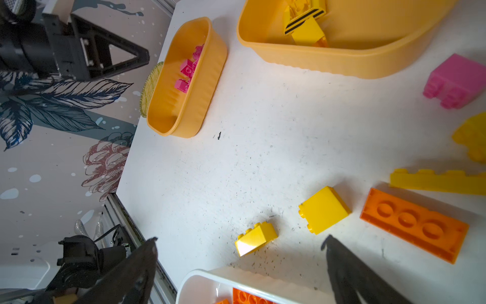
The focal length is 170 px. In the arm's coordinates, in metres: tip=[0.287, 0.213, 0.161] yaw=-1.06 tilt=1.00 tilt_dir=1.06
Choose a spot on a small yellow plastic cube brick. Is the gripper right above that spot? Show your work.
Small yellow plastic cube brick: pixel (324, 209)
Where the gripper would land: (309, 229)
Error right in the picture ≈ 0.017 m
Error up in the picture ≈ 0.019 m
Picture right, in the arm's axes = (cos(yaw), sin(yaw)) = (cos(-1.06), sin(-1.06)) = (0.489, -0.872)
Picture up, in the arm's axes = (-sin(yaw), cos(yaw)) = (0.872, 0.489)
Move = error right × picture right + error up × picture up = 0.017 × (0.489, -0.872) + 0.019 × (0.872, 0.489) = (0.025, -0.006) m
Target = tip + move = (0.287, 0.213) + (0.025, -0.006) = (0.312, 0.207) m
Distance to move = √(0.025² + (-0.006)²) = 0.026 m
Lined up (within 0.02 m)? 0.026 ≥ 0.02, so no
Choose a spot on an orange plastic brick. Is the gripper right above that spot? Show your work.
Orange plastic brick: pixel (436, 232)
Where the gripper would land: (309, 229)
Error right in the picture ≈ 0.097 m
Error up in the picture ≈ 0.001 m
Picture right, in the arm's axes = (cos(yaw), sin(yaw)) = (cos(-1.06), sin(-1.06)) = (0.489, -0.872)
Picture up, in the arm's axes = (-sin(yaw), cos(yaw)) = (0.872, 0.489)
Move = error right × picture right + error up × picture up = 0.097 × (0.489, -0.872) + 0.001 × (0.872, 0.489) = (0.048, -0.084) m
Target = tip + move = (0.287, 0.213) + (0.048, -0.084) = (0.335, 0.129) m
Distance to move = √(0.048² + (-0.084)²) = 0.097 m
Lined up (within 0.02 m)? 0.097 ≥ 0.02, so no
